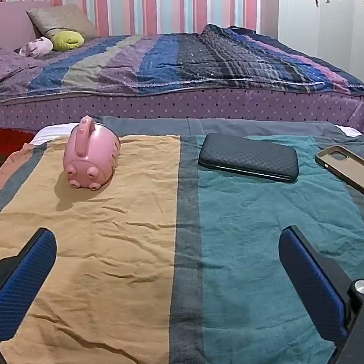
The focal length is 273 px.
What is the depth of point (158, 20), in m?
2.595
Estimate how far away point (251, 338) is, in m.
0.176
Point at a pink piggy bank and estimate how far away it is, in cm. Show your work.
Location: (91, 156)
Edges: (80, 188), (100, 124)
Size in the image = sqrt((100 - 80)^2 + (188 - 124)^2) = 67 px
Actual size: about 9.1 cm
Distance = focal length * actual size / size in the image = 273 * 9.1 / 67 = 37.1 cm
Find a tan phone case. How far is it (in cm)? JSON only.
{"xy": [356, 174], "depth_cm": 35.8}
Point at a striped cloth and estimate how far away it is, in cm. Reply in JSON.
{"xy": [122, 227], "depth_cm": 30.0}
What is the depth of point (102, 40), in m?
2.208
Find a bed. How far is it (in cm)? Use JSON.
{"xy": [166, 68], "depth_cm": 98.7}
